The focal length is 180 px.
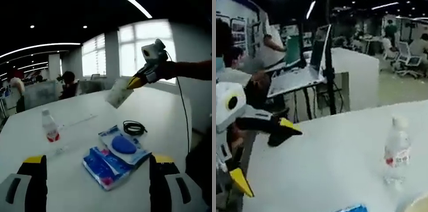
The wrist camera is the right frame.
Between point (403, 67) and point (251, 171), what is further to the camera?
point (403, 67)

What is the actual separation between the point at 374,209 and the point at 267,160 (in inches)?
15.45

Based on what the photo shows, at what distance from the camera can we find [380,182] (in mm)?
401

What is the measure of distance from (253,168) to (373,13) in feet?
20.52

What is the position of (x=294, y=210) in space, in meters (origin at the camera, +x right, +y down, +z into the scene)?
(-0.086, 0.236, 0.378)

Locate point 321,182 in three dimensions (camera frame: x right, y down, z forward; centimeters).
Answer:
(-1.1, 19.7, 44.5)

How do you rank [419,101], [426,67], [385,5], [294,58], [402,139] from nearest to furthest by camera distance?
1. [402,139]
2. [419,101]
3. [294,58]
4. [426,67]
5. [385,5]

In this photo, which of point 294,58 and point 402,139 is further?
point 294,58

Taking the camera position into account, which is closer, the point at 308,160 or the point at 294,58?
the point at 308,160

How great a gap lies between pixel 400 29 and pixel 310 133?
5.42m

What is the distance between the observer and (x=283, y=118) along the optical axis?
34.8 cm

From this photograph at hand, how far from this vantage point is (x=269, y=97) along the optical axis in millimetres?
774

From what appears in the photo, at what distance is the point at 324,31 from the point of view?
85.1 centimetres

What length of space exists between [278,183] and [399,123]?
0.37 metres

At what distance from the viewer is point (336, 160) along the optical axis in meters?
0.52

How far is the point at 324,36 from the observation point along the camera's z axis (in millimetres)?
833

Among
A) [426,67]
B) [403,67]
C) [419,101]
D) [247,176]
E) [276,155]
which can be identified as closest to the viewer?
[247,176]

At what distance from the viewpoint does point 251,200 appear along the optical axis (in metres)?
0.43

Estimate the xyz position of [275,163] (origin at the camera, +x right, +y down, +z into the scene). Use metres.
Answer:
(-0.162, 0.172, 0.559)

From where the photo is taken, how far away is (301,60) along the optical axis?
1.83 metres

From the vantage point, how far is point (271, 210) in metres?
0.39

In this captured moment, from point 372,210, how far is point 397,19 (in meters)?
5.82

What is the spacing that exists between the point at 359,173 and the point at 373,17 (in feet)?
20.44
